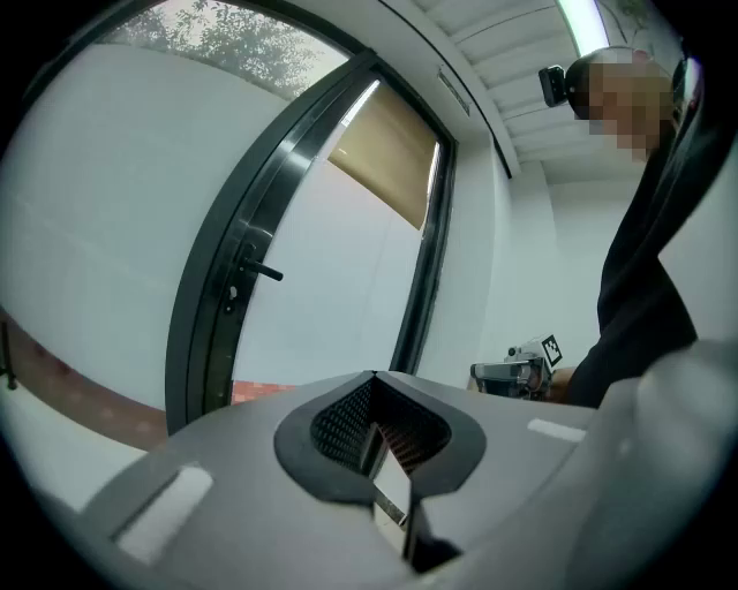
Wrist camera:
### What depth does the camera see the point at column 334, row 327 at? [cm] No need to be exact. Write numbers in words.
sixty-three centimetres

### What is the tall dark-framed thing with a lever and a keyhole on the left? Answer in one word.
Door

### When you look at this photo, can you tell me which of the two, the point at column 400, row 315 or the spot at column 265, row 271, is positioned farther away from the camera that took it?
the point at column 400, row 315

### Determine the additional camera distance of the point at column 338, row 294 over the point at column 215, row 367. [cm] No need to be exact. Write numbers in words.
twenty-four centimetres

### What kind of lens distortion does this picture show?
Fisheye, with curved lines and dark corners

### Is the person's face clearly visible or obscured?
Obscured by pixelation

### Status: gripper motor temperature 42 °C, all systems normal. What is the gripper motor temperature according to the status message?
The gripper motor temperature is 42 °C.

